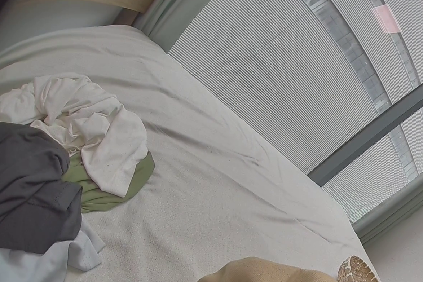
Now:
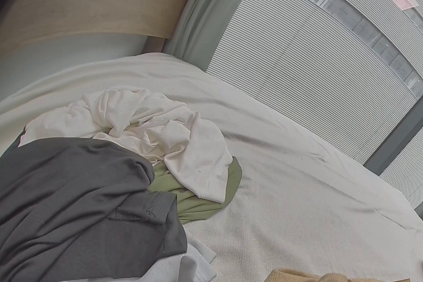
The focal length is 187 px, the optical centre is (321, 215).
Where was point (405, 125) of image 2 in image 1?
[355, 142]
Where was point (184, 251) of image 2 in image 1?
[73, 238]
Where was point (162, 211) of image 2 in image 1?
[66, 201]
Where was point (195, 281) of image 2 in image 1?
[82, 265]
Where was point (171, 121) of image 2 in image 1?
[95, 113]
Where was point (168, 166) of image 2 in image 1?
[83, 157]
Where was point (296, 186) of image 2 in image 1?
[209, 188]
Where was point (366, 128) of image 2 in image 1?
[317, 138]
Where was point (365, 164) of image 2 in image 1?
[310, 173]
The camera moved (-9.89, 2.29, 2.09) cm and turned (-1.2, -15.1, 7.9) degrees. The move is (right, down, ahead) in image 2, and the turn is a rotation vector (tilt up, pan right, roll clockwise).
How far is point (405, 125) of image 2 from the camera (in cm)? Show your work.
Match in image 1: (355, 142)
Lens distortion: too large to triangulate
Depth by eye ~ 127.9 cm
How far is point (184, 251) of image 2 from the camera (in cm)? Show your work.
Match in image 1: (73, 238)
Lens distortion: too large to triangulate
Depth by eye ~ 13.7 cm
